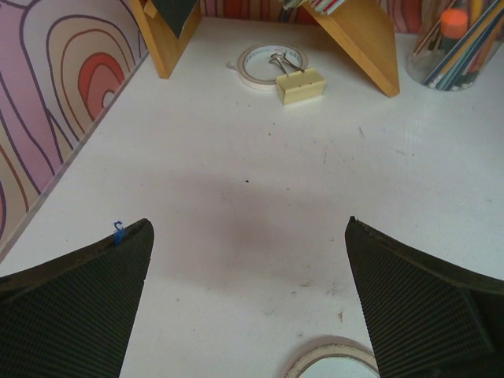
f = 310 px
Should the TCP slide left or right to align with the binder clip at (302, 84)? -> Right.
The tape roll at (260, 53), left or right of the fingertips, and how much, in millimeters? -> 14 mm to the right.
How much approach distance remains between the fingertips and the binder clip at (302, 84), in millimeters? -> Approximately 239 mm.
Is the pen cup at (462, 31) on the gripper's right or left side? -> Right.
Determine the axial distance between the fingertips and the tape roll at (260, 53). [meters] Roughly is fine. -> Approximately 0.34 m.
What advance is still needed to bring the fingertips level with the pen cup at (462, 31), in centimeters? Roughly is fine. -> Approximately 25 cm.
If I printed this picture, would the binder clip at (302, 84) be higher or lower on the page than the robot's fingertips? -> Higher.
